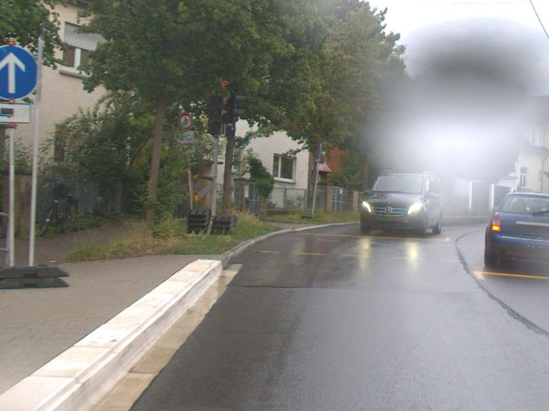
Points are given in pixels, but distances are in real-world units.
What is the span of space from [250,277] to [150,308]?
4060 mm

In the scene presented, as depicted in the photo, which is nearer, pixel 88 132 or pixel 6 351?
pixel 6 351

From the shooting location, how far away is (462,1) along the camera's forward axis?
18301 mm

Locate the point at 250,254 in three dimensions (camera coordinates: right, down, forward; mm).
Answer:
(-444, 858, 16392)

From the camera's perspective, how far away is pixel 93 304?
8861 millimetres

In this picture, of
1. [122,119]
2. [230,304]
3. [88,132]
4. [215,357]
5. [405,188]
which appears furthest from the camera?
[405,188]

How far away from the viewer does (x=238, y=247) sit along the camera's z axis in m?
16.3

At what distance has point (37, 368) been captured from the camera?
19.8 feet

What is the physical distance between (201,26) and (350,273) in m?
4.72

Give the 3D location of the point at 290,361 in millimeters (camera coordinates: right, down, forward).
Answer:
(137, 1212, 7177)

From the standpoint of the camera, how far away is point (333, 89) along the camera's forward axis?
36.5 meters

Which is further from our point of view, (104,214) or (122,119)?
(122,119)

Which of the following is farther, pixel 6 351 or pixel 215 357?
pixel 215 357

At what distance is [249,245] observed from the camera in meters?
17.4

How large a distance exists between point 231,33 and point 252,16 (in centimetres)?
55

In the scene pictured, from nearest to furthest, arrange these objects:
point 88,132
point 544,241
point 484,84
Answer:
point 544,241
point 88,132
point 484,84

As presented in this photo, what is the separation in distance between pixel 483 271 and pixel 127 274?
6162mm

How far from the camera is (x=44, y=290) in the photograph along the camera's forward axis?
9.76 m

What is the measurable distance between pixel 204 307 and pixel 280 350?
2526 millimetres

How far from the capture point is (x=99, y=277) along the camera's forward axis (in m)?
11.5

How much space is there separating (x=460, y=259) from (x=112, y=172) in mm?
11130

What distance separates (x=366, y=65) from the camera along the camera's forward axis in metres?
32.0

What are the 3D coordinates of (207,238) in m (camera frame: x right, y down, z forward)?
(-1.23, 0.58, 16.61)
